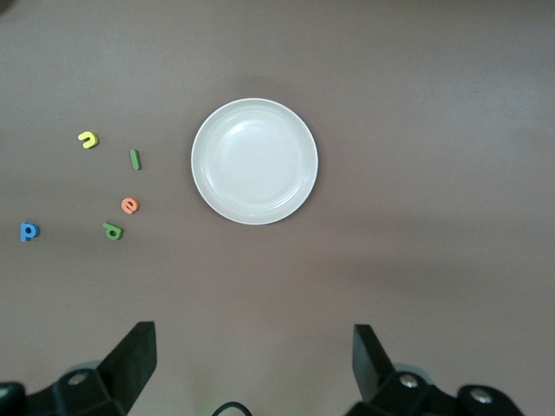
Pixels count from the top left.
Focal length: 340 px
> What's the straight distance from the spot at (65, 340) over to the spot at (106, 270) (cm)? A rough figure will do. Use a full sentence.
The real-world distance between the spot at (65, 340) and the spot at (106, 270) is approximately 17 centimetres.
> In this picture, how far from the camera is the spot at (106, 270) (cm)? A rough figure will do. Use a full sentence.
In camera coordinates, the spot at (106, 270) has a depth of 59 centimetres.
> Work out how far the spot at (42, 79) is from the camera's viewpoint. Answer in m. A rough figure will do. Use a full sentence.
The spot at (42, 79) is at a depth of 0.52 metres.
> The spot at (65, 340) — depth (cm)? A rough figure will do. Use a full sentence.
Seen from the camera, the spot at (65, 340) lies at a depth of 62 centimetres.
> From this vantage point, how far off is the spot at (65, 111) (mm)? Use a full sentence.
The estimated depth of the spot at (65, 111) from the camera is 533 millimetres.
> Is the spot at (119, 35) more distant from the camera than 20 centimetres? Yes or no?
Yes
